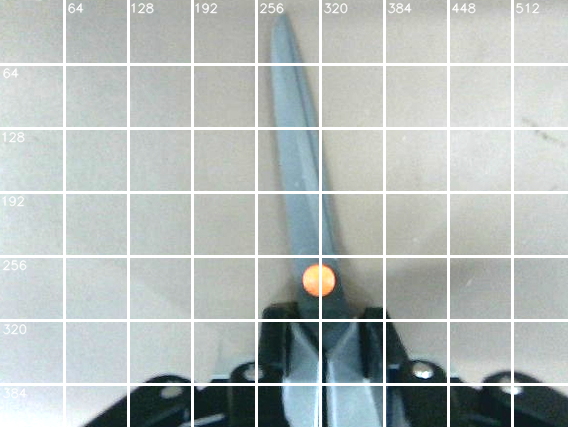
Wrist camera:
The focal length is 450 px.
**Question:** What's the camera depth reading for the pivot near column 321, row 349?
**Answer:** About 144 millimetres from the camera.

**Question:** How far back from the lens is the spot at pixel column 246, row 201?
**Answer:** It's 148 millimetres away.

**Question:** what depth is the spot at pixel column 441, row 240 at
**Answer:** Looks like 151 millimetres.

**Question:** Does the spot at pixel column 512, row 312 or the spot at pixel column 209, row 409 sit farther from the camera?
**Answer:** It's the spot at pixel column 512, row 312.

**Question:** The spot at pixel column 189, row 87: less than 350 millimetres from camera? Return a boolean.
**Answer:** True

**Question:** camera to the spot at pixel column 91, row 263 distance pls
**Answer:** Maybe 152 millimetres.

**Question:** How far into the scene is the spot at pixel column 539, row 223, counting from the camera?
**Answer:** I'd say 150 millimetres.

